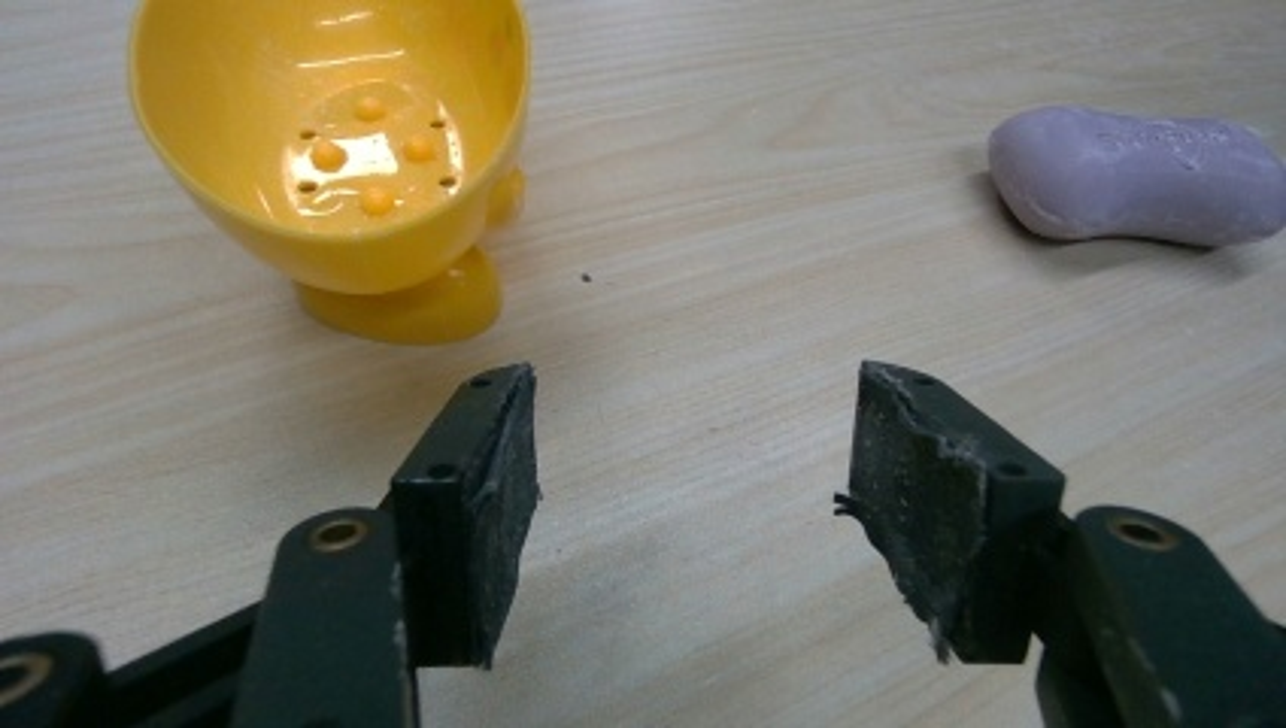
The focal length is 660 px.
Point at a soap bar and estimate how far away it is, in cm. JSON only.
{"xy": [1141, 174], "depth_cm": 20.2}
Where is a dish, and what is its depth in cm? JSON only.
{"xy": [362, 153], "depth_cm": 16.1}
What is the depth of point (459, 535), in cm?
6.8
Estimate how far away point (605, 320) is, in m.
0.17
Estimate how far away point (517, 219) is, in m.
0.19
